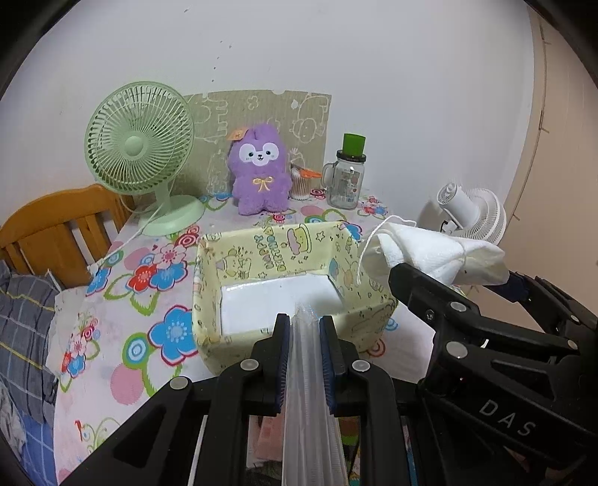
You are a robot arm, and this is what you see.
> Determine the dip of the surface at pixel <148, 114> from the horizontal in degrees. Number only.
81
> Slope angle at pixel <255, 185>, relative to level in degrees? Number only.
61
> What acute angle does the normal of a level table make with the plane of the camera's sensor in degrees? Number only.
36
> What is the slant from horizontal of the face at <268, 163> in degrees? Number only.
50
